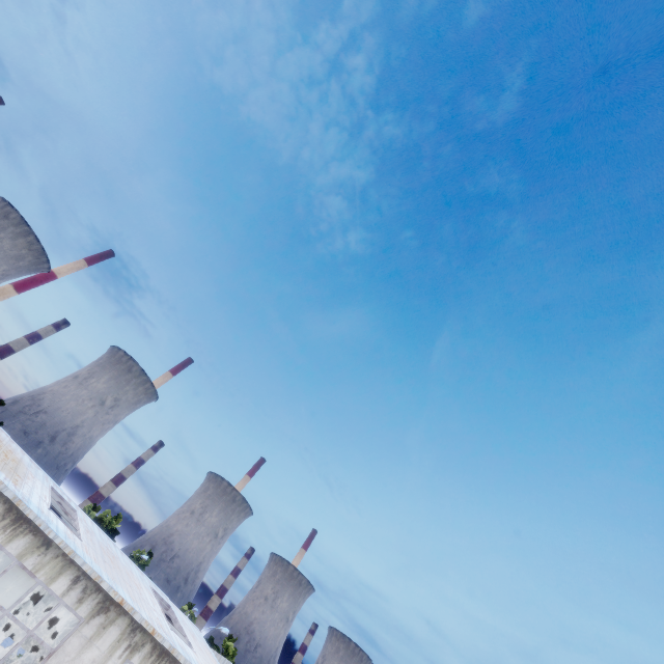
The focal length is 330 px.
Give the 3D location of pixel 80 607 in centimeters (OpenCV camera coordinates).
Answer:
(-925, 1013, 1221)

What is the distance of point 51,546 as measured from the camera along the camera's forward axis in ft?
39.3

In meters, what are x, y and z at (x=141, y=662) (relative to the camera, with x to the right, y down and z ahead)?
(-7.53, 13.06, 13.12)

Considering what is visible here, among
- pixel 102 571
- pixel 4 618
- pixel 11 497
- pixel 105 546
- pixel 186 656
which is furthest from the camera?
pixel 4 618

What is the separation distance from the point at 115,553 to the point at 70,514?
10.6 ft

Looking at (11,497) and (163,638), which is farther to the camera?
(163,638)

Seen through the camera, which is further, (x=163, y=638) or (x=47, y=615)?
(x=163, y=638)

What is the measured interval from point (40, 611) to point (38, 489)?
16266 millimetres

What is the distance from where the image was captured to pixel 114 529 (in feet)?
153

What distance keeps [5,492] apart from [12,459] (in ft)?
14.8

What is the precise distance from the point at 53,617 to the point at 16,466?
17.6 meters

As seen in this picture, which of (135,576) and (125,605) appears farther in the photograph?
(135,576)

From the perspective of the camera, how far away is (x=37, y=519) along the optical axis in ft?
38.1

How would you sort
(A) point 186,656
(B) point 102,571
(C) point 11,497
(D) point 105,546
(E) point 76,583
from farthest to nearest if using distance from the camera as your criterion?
(D) point 105,546 → (A) point 186,656 → (B) point 102,571 → (E) point 76,583 → (C) point 11,497

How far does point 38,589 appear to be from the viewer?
22703 millimetres

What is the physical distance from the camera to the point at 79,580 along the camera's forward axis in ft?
40.5

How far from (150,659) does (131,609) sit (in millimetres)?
2479

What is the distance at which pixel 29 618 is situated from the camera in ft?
72.7

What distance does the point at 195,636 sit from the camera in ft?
62.5

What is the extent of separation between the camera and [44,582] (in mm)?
11695

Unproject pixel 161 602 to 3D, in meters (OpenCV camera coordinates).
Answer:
(-9.76, 15.45, 18.98)

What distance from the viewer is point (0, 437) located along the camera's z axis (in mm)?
15641

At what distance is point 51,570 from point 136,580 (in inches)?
265
